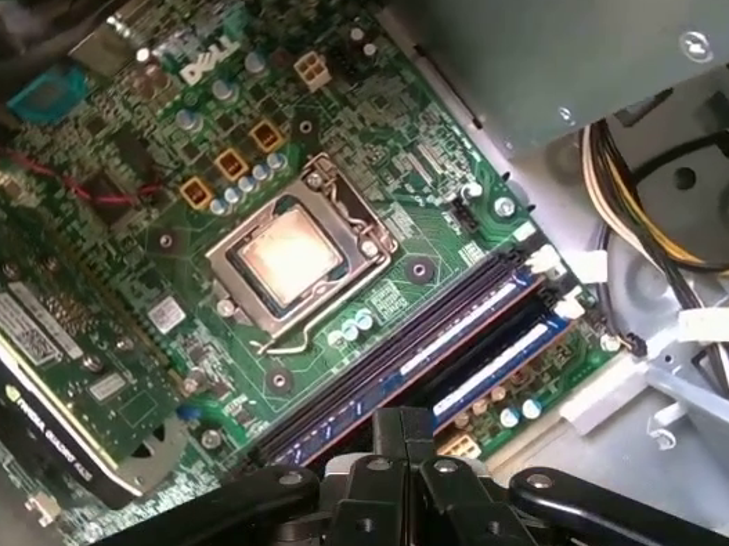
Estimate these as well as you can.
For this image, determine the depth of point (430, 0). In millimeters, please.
Roughly 185 mm.
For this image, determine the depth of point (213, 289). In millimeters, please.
Roughly 228 mm.
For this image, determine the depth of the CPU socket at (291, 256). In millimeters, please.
Roughly 222 mm.
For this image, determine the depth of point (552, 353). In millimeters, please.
Roughly 232 mm.
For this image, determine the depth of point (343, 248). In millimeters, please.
Roughly 222 mm.
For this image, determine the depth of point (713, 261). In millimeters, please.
Roughly 238 mm.
